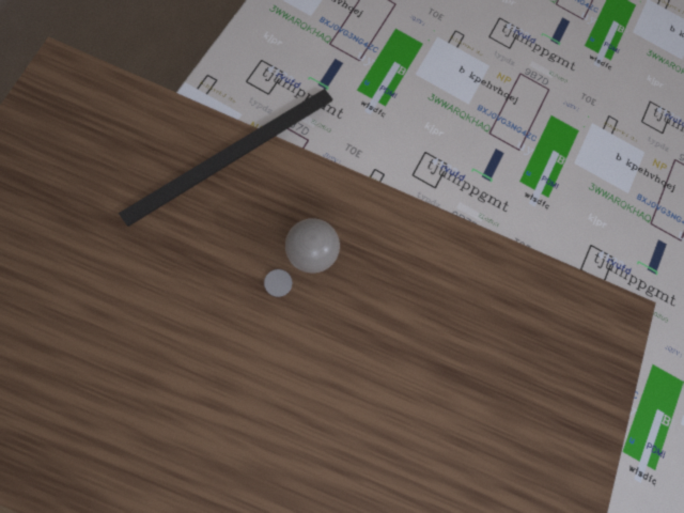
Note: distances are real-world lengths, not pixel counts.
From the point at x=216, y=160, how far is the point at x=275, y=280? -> 11.3 cm
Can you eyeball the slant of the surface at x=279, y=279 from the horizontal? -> 0 degrees
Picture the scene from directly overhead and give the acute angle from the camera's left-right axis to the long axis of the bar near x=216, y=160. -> 37 degrees
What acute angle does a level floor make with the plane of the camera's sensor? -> 14 degrees
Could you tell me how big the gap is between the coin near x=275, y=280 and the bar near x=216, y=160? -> 9.6 cm
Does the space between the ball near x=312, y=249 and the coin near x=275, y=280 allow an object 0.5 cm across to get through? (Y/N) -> Y
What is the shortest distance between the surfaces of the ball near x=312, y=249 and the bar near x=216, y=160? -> 8.2 cm
